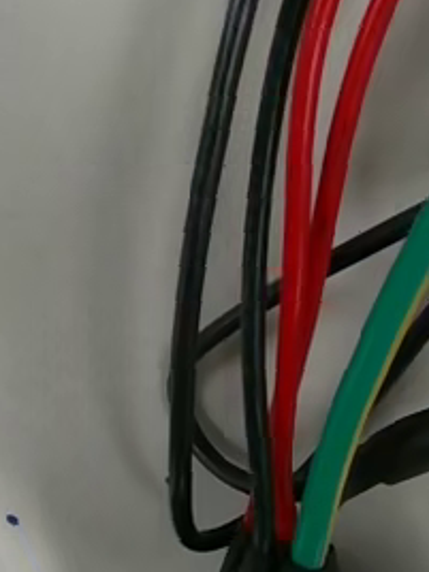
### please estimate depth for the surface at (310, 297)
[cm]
It's roughly 8cm from the lens.

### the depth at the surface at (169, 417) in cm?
About 10cm from the camera.

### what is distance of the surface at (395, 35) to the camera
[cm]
Its depth is about 8cm.

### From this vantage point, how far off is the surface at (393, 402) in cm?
It's about 9cm away.

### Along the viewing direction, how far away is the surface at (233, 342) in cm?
Around 10cm.

